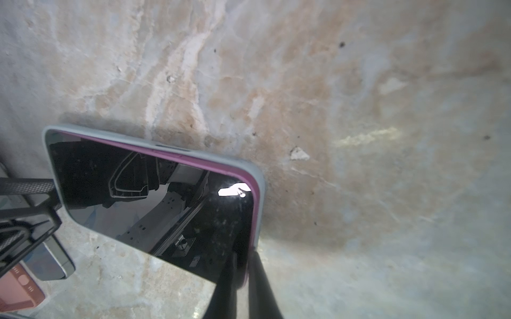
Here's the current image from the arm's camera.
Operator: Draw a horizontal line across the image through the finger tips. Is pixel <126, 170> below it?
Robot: No
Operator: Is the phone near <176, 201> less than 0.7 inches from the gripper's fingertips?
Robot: No
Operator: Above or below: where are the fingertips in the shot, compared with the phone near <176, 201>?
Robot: Below
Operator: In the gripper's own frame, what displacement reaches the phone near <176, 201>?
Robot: 1.4 inches to the left, 0.8 inches up and 0.8 inches forward
